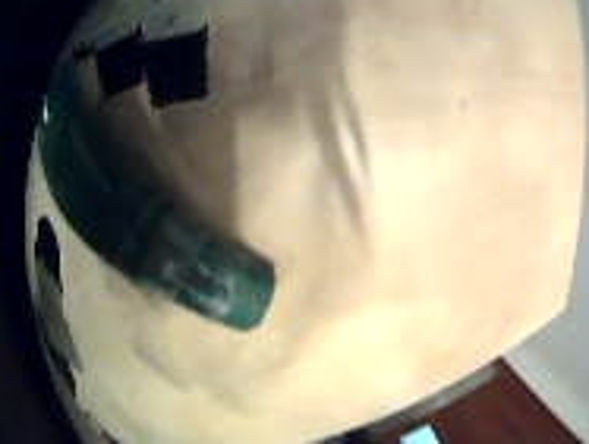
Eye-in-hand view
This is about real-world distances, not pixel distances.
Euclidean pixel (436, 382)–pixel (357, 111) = 7.9 in.
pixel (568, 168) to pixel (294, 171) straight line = 6.5 in.
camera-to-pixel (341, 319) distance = 4.8 in.
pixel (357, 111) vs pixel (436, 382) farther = Pixel (436, 382).
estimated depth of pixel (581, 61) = 2.0 in.
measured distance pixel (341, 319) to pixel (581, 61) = 8.6 in.
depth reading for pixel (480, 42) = 2.7 in.
